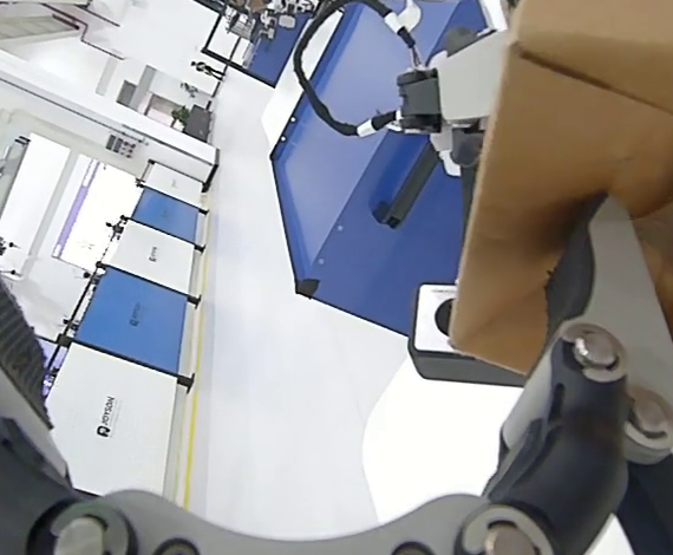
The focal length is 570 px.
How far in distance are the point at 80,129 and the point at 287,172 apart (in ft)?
23.92

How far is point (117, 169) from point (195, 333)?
11.480ft

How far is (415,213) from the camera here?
2.195ft

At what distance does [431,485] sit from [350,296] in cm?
23.9

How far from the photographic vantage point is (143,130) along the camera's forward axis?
7.58m

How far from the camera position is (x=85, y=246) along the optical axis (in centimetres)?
776.4

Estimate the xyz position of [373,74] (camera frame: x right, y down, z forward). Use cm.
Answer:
(6.2, -32.5, 88.4)

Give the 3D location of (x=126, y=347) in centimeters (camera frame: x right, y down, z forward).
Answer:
(-172.7, 58.4, 470.1)

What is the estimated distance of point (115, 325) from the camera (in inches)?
190.99

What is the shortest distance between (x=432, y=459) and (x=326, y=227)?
0.35 meters

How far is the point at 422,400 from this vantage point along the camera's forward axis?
0.63m

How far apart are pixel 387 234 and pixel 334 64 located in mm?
589

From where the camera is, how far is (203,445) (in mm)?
3964

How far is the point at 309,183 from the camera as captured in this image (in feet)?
3.15

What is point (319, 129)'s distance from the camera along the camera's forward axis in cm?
103.7

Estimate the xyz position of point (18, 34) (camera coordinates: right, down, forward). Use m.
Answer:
(-4.832, -3.614, 7.708)

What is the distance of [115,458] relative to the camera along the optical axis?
12.610 feet
